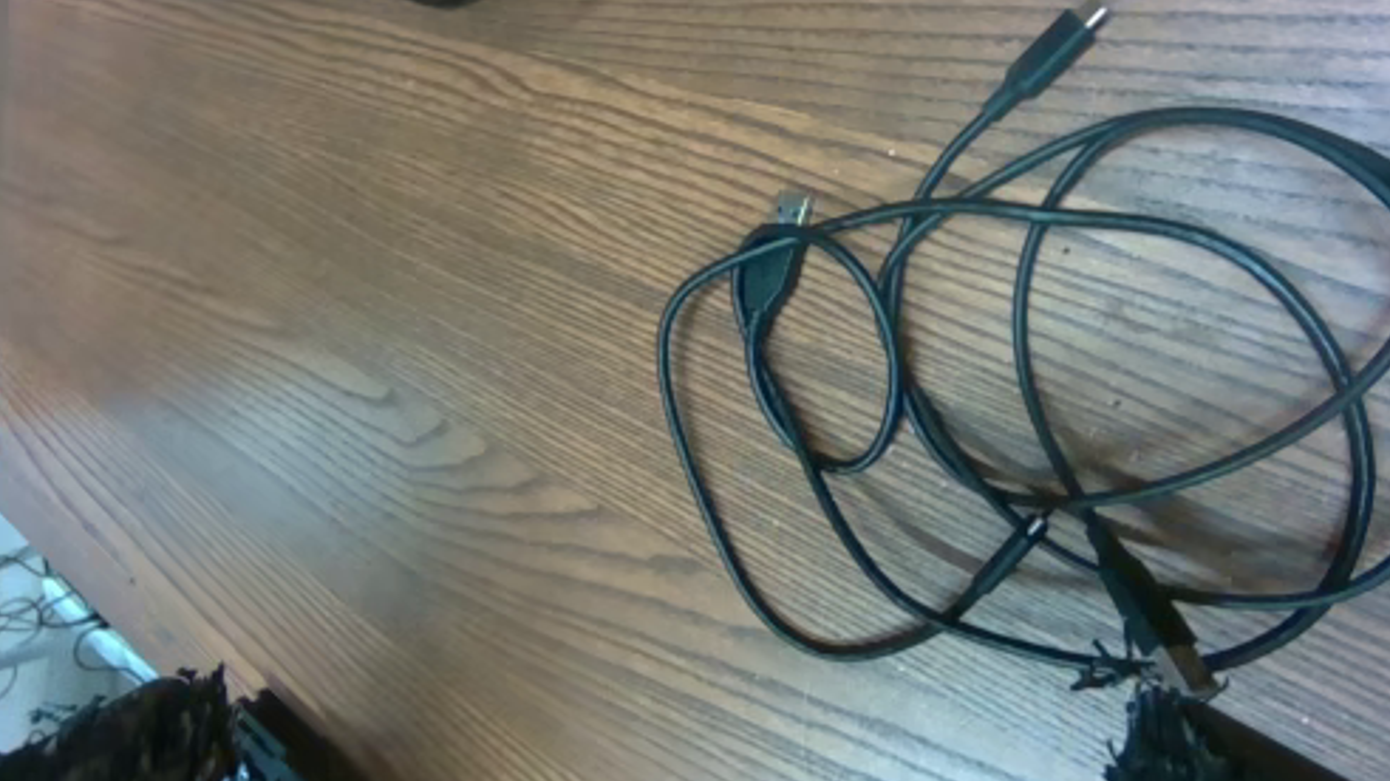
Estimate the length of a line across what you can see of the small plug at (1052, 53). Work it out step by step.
True size ≈ 3.1 cm
Edges: (1015, 91), (1099, 7)
Size in pixels = √((1099 − 1015)² + (91 − 7)²) = 119 px
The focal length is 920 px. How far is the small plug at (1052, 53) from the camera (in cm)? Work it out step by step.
Distance from the camera = focal length × true size / size in pixels = 920 × 3.1 / 119 = 24.0 cm
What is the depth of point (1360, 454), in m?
0.23
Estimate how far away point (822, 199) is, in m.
0.30
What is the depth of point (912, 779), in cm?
30.4
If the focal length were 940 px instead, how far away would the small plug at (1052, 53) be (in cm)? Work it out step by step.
Distance from the camera = focal length × true size / size in pixels = 940 × 3.1 / 119 = 24.5 cm
